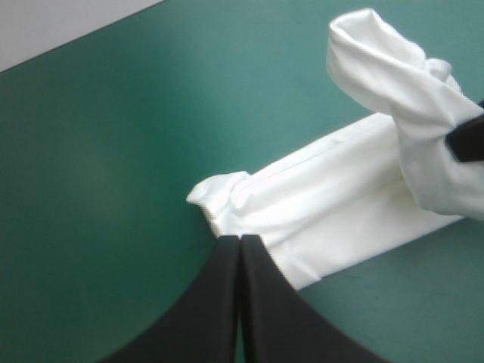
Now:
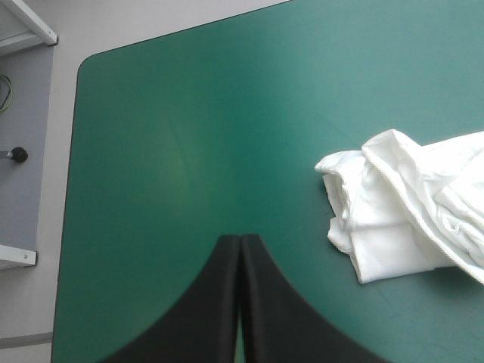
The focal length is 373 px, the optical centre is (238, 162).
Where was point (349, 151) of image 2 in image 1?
[222, 175]
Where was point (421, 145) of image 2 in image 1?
[286, 153]
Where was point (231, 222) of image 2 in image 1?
[112, 275]
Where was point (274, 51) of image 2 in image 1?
[128, 74]
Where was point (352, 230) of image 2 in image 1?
hidden
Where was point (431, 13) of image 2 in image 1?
[276, 13]
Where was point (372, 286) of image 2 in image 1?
hidden
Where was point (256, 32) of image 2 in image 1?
[106, 55]
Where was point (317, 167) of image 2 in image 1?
[188, 199]
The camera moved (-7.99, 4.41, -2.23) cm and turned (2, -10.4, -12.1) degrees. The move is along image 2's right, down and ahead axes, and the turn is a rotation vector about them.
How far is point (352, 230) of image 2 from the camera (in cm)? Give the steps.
In image 1: hidden, so can't triangulate
Estimated depth: about 39.6 cm
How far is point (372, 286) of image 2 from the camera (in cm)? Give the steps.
In image 1: hidden, so can't triangulate
Estimated depth: about 39.2 cm
